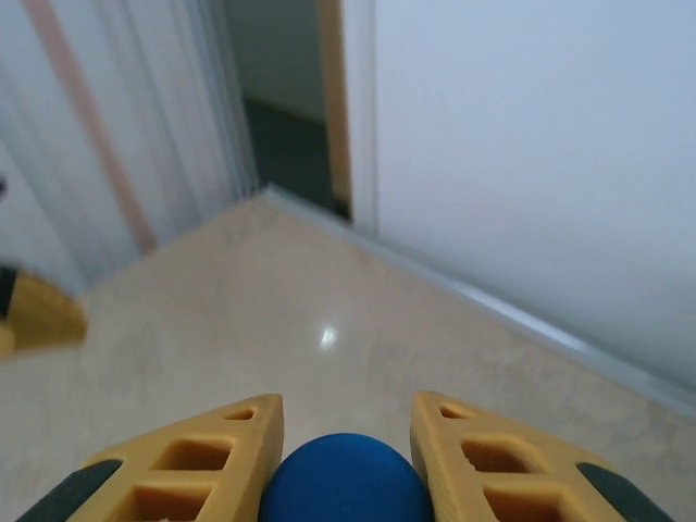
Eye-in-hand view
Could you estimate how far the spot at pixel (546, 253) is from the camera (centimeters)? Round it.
62 cm

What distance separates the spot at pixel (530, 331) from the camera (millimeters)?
600 mm

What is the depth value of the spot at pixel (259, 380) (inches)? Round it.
22 in

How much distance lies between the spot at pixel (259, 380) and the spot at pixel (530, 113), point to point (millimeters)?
488 mm

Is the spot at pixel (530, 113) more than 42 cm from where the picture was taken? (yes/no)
yes

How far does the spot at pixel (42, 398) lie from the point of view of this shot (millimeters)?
560 mm

